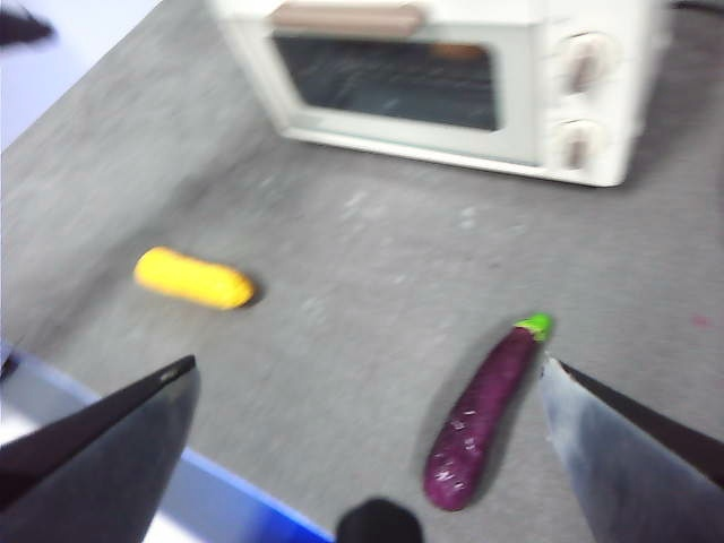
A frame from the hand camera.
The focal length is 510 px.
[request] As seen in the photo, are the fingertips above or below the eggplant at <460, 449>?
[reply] Above.
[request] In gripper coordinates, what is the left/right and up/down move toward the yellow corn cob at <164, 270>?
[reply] Left 20.4 centimeters, down 11.2 centimeters.
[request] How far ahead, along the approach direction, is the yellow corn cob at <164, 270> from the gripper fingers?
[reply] Roughly 35.7 centimeters.
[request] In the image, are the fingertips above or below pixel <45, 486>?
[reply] Above.
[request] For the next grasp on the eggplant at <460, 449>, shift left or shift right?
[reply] Right.
